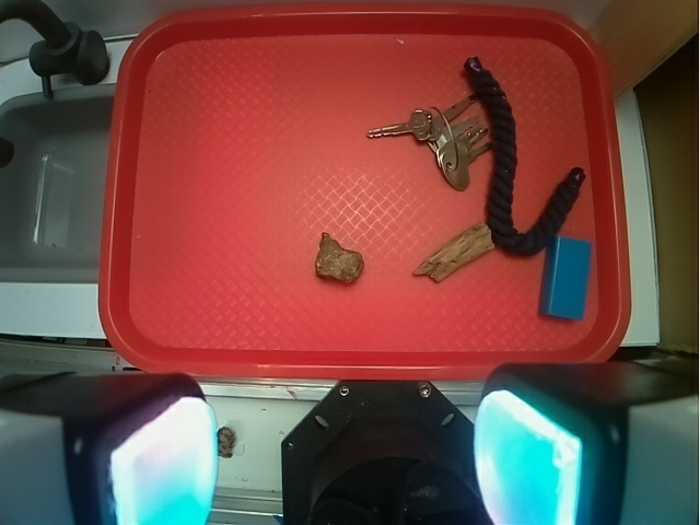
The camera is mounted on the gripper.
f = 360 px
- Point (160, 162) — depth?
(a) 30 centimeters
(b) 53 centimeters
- (a)
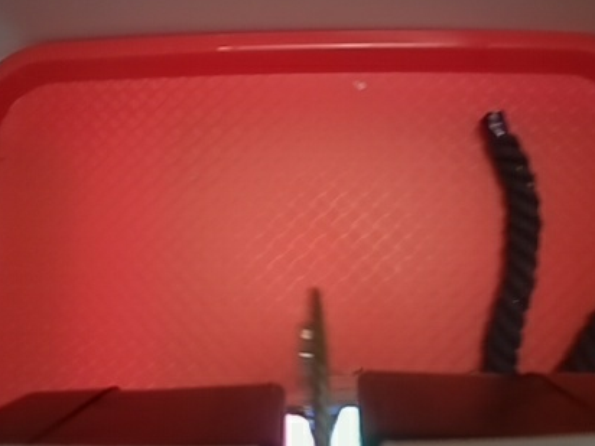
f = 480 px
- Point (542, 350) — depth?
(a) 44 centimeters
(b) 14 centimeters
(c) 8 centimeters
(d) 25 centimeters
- (d)
